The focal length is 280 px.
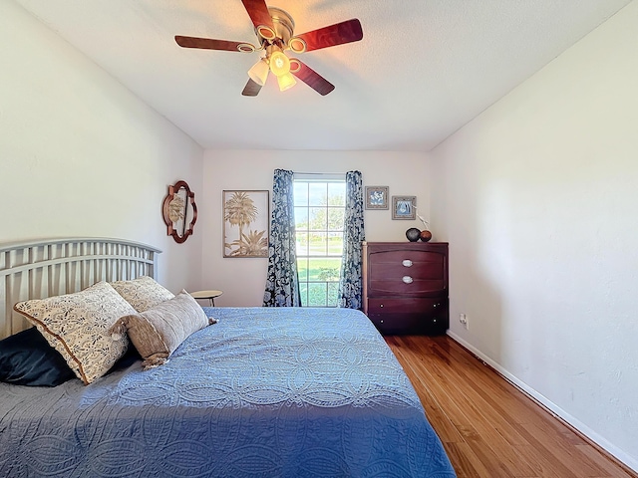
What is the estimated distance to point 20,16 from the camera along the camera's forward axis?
1.48 meters

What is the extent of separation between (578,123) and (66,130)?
324 centimetres

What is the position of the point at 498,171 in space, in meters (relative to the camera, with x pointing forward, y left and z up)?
(2.54, -1.65, 0.62)

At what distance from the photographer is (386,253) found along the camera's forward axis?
11.3 ft

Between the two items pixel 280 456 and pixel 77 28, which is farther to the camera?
pixel 77 28

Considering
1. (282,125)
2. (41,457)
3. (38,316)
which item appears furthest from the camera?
(282,125)

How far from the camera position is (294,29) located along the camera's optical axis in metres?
1.62

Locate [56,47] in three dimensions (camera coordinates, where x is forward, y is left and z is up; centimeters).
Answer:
(168, 159, 116)

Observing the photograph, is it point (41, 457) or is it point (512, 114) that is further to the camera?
point (512, 114)

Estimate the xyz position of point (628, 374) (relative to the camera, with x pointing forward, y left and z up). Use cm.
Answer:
(149, -166, -73)

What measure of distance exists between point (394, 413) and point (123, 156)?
2613mm

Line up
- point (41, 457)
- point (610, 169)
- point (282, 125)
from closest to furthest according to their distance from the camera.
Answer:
point (41, 457), point (610, 169), point (282, 125)

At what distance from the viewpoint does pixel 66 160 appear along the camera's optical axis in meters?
1.75

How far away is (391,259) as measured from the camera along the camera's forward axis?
11.3ft

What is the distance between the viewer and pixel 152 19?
1.55m

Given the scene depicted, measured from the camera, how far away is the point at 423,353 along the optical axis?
2928 mm

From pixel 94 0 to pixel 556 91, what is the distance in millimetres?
2862

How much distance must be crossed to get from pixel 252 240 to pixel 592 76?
3.58m

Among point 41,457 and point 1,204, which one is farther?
point 1,204

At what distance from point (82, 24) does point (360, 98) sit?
1918 mm

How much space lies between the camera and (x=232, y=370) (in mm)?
1313

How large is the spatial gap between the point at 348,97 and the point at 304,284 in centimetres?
253

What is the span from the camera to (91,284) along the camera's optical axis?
1864 millimetres
